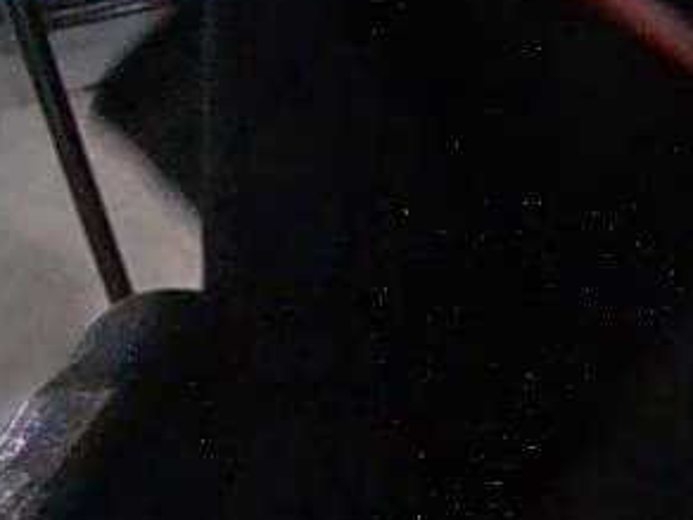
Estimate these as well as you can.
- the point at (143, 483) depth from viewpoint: 7.5 cm
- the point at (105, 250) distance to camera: 61.7 cm
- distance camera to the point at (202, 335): 9.2 cm
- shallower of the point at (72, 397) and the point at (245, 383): the point at (72, 397)
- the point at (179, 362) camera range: 8.6 cm
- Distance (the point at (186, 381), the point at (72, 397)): 1.2 cm
